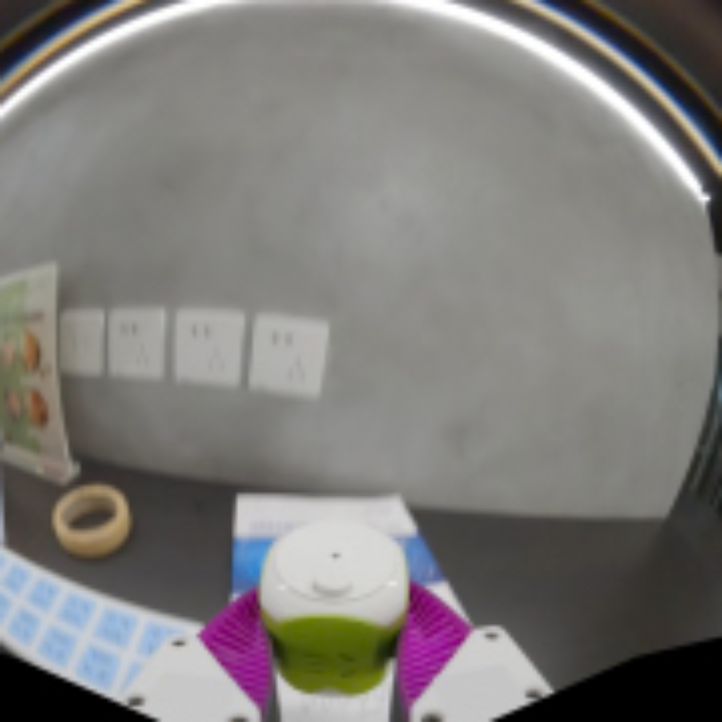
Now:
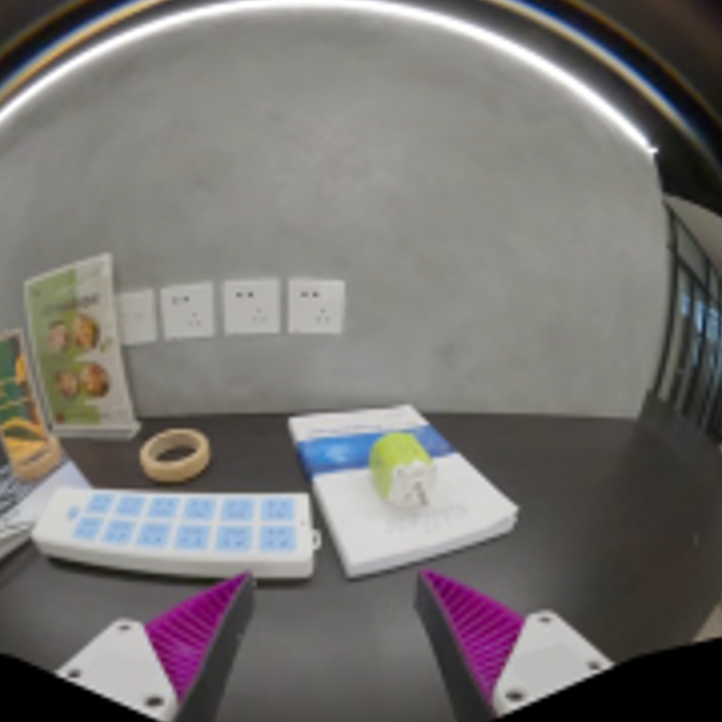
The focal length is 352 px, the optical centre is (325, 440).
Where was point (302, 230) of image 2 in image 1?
[283, 253]
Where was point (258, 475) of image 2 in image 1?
[174, 572]
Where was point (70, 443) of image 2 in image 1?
[9, 471]
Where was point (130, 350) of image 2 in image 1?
[72, 381]
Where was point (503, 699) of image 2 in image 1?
on the gripper
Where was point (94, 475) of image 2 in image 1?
[10, 521]
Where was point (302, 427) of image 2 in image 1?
[247, 515]
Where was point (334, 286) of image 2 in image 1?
[314, 334]
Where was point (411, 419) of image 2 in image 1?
[396, 519]
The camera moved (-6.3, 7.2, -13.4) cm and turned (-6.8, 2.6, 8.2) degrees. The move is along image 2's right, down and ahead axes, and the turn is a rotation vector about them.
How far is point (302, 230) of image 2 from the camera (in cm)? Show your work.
In image 1: (283, 253)
Lens distortion: too large to triangulate
Estimated depth ≈ 46.2 cm
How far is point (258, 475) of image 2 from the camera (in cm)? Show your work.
In image 1: (174, 572)
Lens distortion: too large to triangulate
Estimated depth ≈ 46.1 cm
